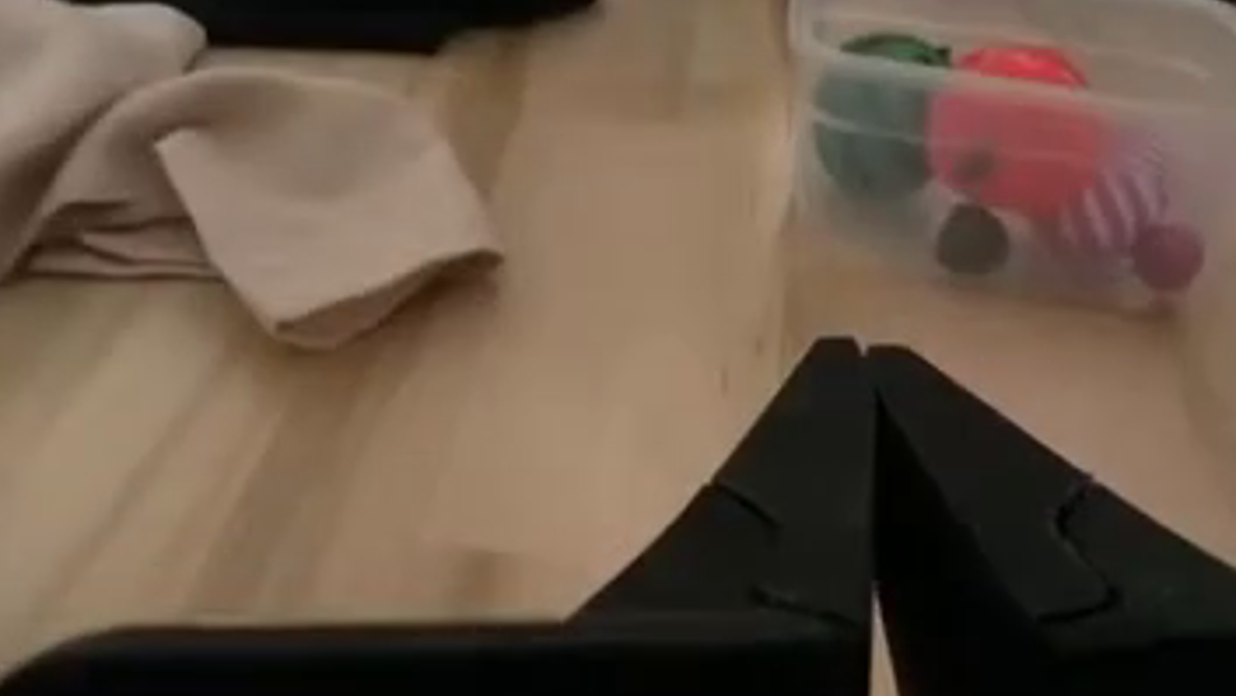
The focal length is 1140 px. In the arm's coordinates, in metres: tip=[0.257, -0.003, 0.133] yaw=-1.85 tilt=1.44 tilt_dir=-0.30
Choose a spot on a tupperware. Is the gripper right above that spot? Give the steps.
Tupperware: at (1041, 117)
Going straight down, the gripper lands: below the picture
Offset right in the picture ≈ 0.086 m
Offset up in the picture ≈ 0.244 m
Picture right, in the arm's axes = (cos(yaw), sin(yaw)) = (cos(-1.85), sin(-1.85)) = (-0.276, -0.961)
Picture up, in the arm's axes = (-sin(yaw), cos(yaw)) = (0.961, -0.276)
Move = offset right × picture right + offset up × picture up = 0.086 × (-0.276, -0.961) + 0.244 × (0.961, -0.276) = (0.211, -0.150) m
Goal = tip + move = (0.257, -0.003) + (0.211, -0.150) = (0.468, -0.153) m
Distance to move = √(0.211² + (-0.150)²) = 0.259 m
Lined up (within 0.02 m)? 0.259 ≥ 0.02, so no
